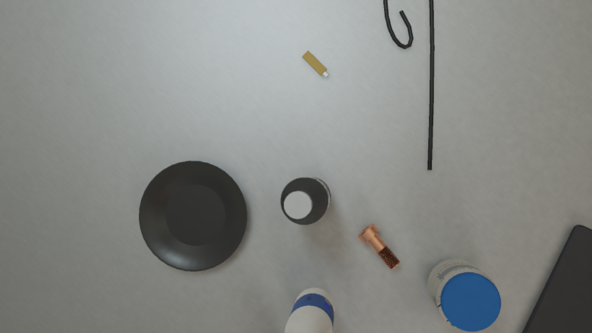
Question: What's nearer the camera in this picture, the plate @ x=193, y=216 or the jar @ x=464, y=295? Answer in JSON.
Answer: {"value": "jar"}

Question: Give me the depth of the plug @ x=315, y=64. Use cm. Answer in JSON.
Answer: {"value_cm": 83.1}

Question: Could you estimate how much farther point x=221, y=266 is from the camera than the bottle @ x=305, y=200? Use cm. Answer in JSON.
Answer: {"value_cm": 24.1}

